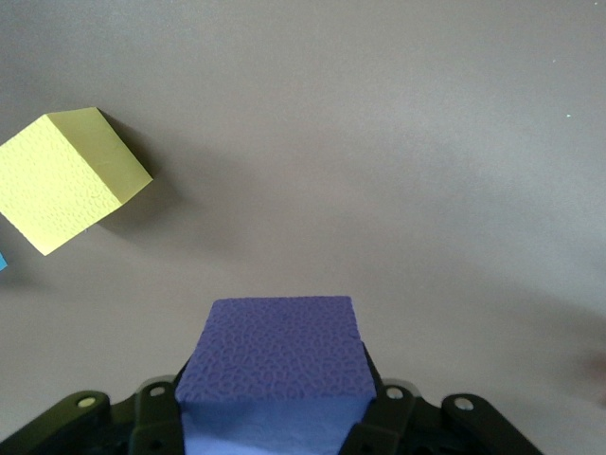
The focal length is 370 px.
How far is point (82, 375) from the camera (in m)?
0.33
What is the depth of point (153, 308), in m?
0.31
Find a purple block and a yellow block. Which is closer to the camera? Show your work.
Purple block: at (276, 381), depth ≈ 10.8 cm
Yellow block: at (68, 171), depth ≈ 20.2 cm
Comparison: 10.8 < 20.2
Answer: purple block
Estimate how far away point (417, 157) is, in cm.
27.8
